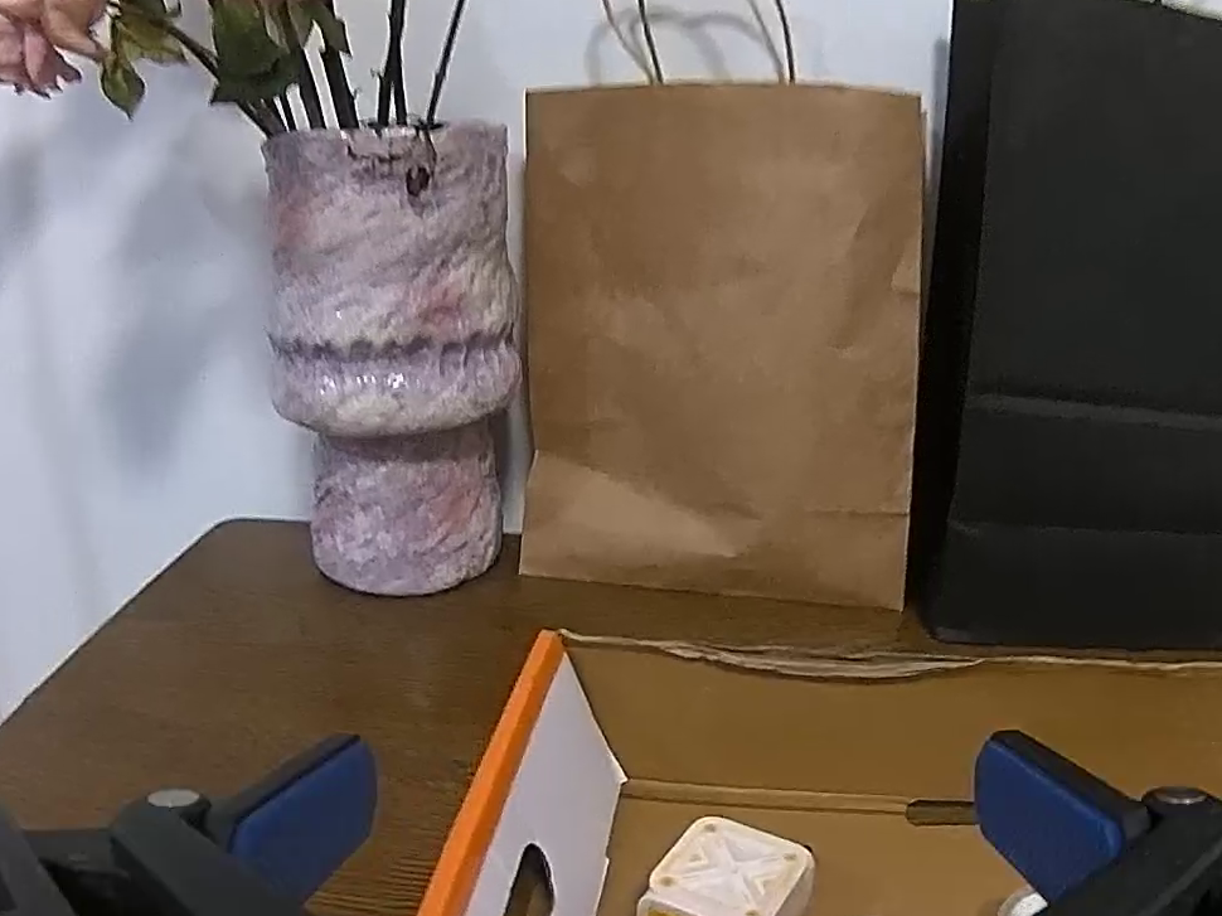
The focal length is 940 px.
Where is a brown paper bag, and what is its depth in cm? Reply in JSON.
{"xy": [721, 245], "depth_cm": 45.5}
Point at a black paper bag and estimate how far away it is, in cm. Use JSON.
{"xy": [1176, 245], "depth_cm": 38.6}
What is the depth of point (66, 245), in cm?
53.8
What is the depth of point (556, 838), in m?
0.272
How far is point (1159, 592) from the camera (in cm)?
44.5
